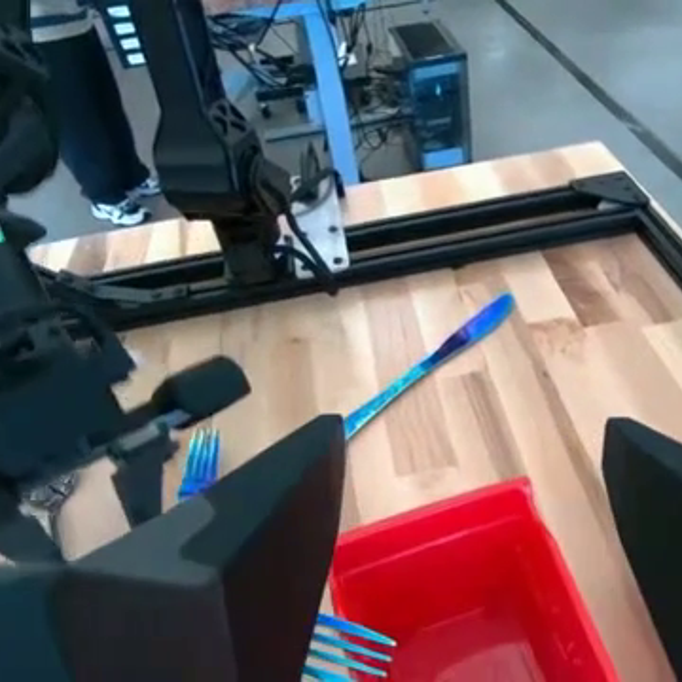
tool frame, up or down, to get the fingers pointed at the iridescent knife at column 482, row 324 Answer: Down
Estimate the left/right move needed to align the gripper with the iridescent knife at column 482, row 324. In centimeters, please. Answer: Right by 4.0cm
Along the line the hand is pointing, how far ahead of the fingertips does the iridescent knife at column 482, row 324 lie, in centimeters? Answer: Around 39.3cm
